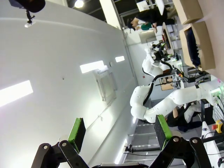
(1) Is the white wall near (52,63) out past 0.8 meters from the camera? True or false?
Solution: true
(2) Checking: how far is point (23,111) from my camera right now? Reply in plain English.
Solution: Around 1.33 meters.
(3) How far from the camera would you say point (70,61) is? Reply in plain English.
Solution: 2.31 meters, roughly.
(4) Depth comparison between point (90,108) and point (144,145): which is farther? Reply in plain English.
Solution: Point (144,145) is further.
